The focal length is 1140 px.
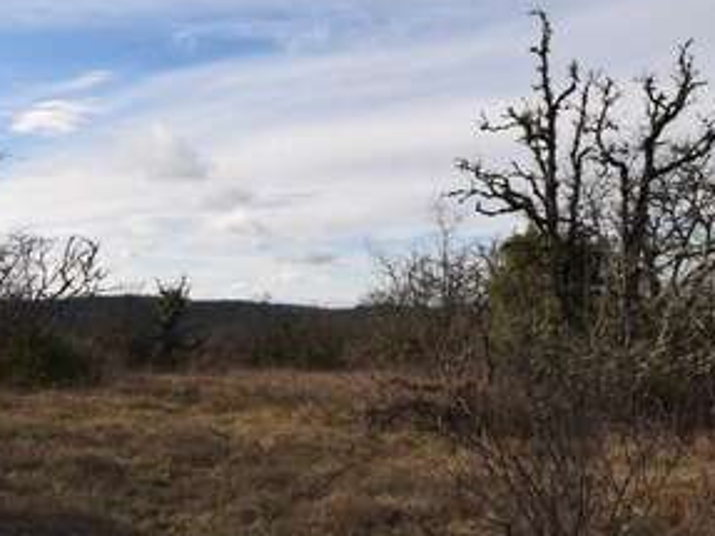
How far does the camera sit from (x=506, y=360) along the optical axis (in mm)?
7018

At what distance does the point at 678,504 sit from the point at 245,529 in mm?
3606

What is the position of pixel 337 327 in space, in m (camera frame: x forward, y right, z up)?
(32.57, -0.51, -1.71)

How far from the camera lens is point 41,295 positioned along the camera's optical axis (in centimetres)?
3563

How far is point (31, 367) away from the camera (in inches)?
949

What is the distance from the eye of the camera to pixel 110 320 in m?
32.6

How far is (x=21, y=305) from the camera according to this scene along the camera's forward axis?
3307 cm

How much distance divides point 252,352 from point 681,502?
22752 millimetres

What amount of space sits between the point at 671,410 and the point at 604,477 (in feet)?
3.67

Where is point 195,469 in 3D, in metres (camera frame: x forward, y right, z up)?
(12.51, -1.72, -2.19)

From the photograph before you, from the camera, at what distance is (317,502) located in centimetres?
1032

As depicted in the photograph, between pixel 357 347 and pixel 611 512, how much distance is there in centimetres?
2297

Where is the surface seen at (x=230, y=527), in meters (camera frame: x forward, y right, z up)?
(9.58, -1.04, -2.16)

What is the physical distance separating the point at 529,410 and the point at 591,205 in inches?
625

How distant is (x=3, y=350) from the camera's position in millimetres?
25078

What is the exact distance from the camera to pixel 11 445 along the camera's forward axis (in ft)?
46.5

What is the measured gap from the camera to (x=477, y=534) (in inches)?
346

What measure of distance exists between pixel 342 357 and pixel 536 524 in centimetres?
2421
